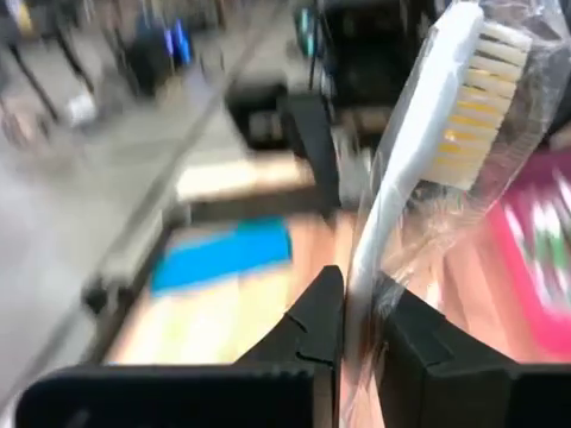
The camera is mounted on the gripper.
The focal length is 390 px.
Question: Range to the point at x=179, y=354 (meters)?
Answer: 0.453m

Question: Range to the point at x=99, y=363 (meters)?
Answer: 0.463m

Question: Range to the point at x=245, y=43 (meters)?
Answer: 4.910m

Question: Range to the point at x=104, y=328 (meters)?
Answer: 0.499m

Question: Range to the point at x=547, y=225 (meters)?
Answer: 0.424m

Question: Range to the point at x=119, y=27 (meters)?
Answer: 4.250m

